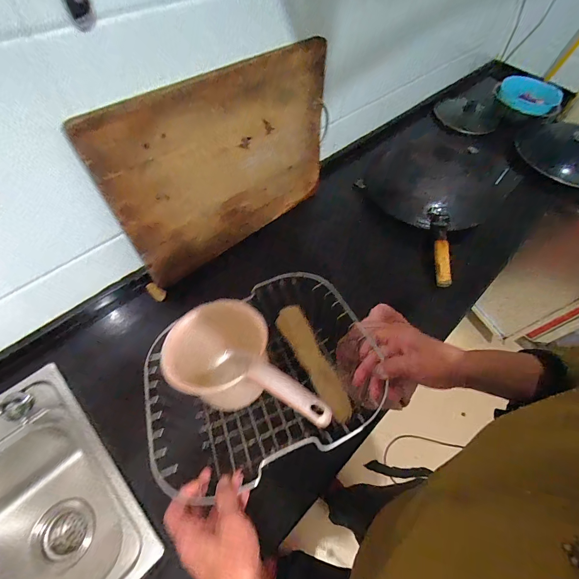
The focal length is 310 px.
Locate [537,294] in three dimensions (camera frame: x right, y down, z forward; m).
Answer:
(0.979, 0.019, 1.213)

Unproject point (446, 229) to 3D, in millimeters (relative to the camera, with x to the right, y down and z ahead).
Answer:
(392, -150, 767)

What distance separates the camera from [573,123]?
100.5cm

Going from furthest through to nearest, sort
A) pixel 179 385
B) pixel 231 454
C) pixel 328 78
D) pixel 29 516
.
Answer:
pixel 328 78, pixel 29 516, pixel 231 454, pixel 179 385

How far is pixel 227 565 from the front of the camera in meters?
0.273

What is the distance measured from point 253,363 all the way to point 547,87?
1.339 m

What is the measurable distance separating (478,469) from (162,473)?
0.332 metres

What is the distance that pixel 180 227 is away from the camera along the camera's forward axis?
2.015 ft

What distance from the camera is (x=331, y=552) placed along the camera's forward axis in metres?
1.078

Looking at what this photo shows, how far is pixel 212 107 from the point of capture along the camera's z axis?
0.500 meters

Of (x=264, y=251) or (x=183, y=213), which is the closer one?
(x=183, y=213)

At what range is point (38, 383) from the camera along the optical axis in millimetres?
547

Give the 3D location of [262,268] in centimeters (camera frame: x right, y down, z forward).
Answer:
(-7.6, -5.9, 85.7)

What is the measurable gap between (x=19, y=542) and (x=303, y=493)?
0.756 meters

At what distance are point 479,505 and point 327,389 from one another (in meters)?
0.266

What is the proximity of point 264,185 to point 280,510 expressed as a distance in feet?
3.359

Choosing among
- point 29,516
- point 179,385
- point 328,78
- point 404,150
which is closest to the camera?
point 179,385

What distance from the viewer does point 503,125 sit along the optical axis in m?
0.984

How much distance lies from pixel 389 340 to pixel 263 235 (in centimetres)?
49.1

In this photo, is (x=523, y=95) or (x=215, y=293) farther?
(x=523, y=95)

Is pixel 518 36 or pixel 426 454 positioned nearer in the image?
pixel 426 454

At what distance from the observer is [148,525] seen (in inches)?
17.85

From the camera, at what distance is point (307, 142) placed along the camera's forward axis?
756mm
